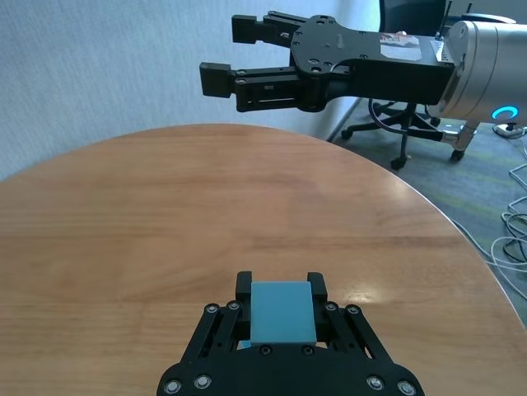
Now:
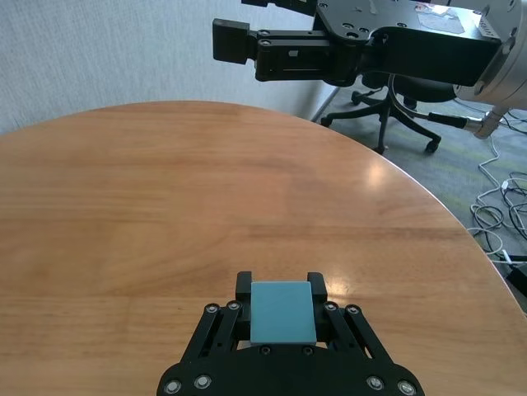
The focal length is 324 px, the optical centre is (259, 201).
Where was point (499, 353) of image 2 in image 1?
[491, 356]
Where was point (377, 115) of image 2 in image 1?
[398, 126]
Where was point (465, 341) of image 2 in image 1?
[457, 345]
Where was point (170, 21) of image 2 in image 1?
[186, 52]
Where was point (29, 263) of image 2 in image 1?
[59, 274]
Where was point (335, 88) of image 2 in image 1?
[355, 100]
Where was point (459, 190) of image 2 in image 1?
[489, 199]
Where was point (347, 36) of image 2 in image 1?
[311, 71]
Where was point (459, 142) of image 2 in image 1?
[486, 148]
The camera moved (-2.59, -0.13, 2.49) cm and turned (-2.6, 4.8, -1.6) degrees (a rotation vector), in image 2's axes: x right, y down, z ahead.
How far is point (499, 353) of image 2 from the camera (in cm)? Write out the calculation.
Same point in image 1: (491, 356)
Lens distortion: small
With the camera's turn undone = (491, 356) rotated by (2.6, -4.8, 1.6) degrees = (444, 336)
Shift in x = 444 - 499 = -55 px
Pixels from centre = 444 - 259 = 185 px
Depth = (focal length * move right - pixels from centre * move ahead) / shift = (324 * (-2.59) - 185 * 2.49) / (-55) = (-839.16 - 460.65) / (-55) = -1299.81 / (-55) = 23.6 cm
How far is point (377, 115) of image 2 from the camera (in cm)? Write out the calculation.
Same point in image 1: (398, 126)
Lens distortion: small
With the camera's turn undone = (398, 126) rotated by (2.6, -4.8, 1.6) degrees = (370, 116)
Shift in x = 370 - 377 = -7 px, too small to triangulate
Depth ~ 197.7 cm
